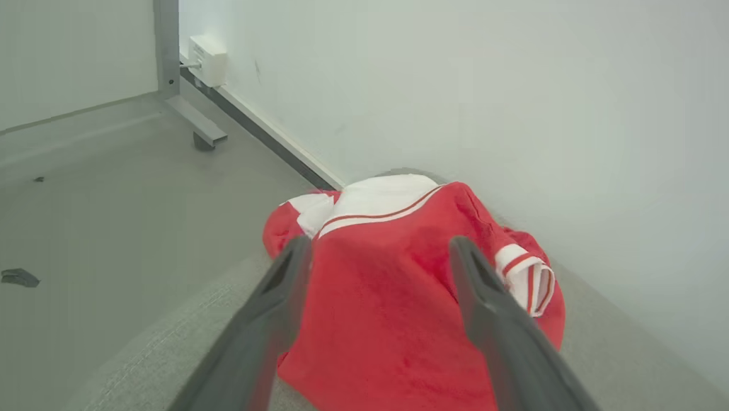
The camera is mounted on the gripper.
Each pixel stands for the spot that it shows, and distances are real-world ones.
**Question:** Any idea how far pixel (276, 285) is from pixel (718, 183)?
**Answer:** Estimated: 0.617 metres.

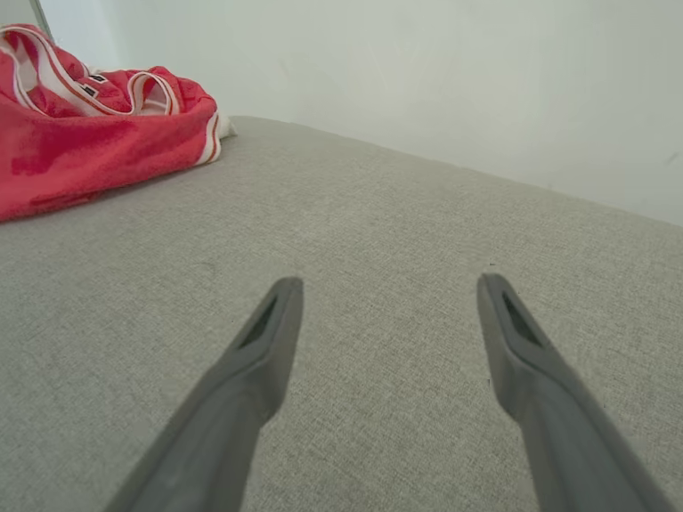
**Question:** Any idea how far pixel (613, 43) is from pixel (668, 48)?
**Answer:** Estimated: 0.052 metres.

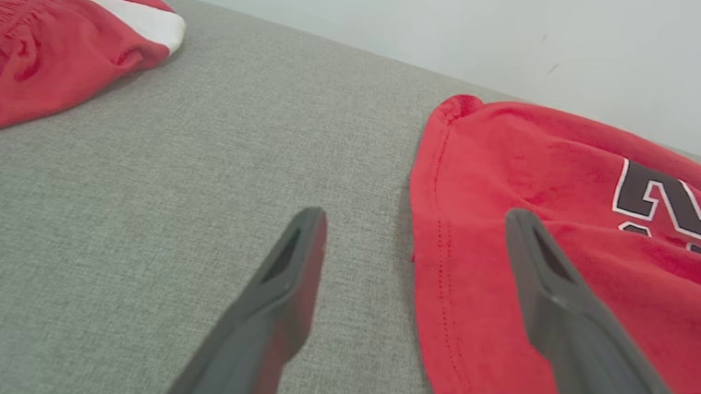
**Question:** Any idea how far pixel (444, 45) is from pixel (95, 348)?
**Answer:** Estimated: 0.573 metres.

